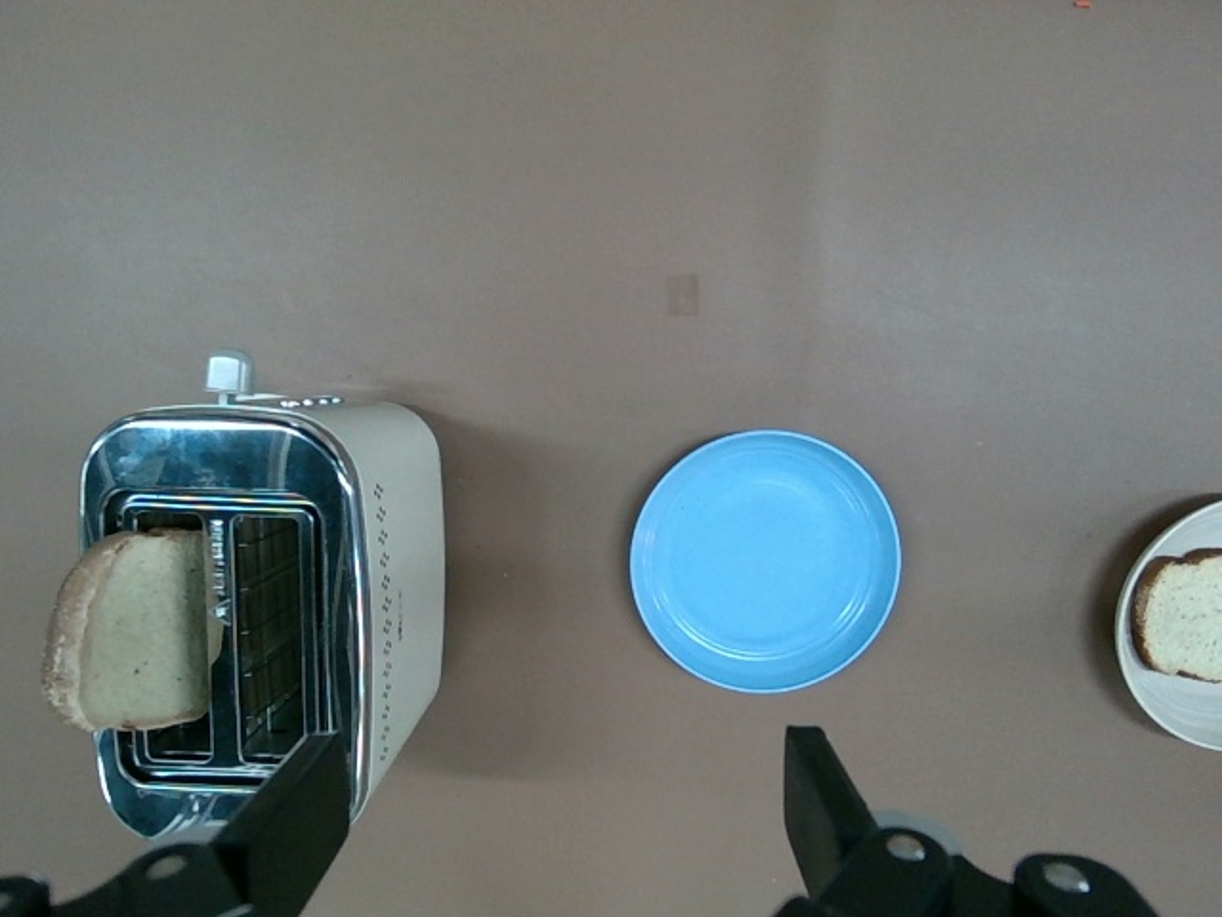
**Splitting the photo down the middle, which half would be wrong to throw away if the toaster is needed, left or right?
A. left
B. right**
A

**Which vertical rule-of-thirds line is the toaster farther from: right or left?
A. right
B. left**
A

